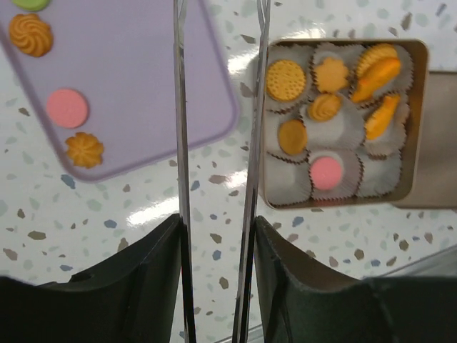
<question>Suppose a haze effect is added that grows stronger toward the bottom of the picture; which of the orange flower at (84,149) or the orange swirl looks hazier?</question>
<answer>the orange flower</answer>
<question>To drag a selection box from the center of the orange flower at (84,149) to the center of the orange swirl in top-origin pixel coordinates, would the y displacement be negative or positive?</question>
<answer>negative</answer>
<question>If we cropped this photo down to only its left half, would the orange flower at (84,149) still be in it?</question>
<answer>yes</answer>
